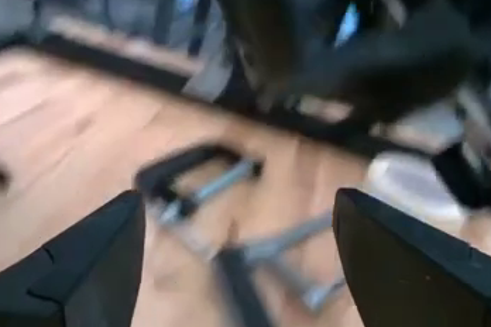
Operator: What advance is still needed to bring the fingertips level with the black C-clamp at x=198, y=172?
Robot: 0.373 m
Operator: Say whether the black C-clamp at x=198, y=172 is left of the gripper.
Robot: yes
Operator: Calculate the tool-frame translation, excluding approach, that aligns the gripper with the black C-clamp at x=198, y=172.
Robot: left: 0.016 m / down: 0.159 m
